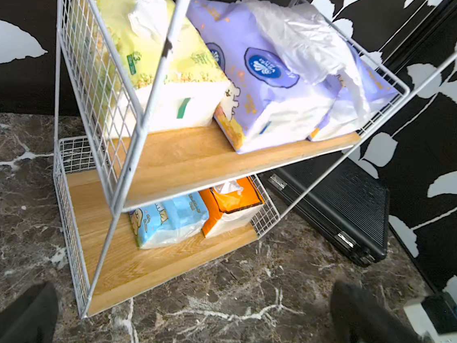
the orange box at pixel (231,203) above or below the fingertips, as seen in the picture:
above
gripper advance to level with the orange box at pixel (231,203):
270 mm
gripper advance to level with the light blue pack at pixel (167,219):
231 mm
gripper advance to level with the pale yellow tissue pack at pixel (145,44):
130 mm
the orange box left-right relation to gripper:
right
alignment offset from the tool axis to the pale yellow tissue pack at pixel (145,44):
left: 36 mm, up: 60 mm
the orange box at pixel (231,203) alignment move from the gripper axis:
right: 50 mm, down: 178 mm
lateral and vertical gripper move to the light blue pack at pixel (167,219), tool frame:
left: 43 mm, down: 173 mm
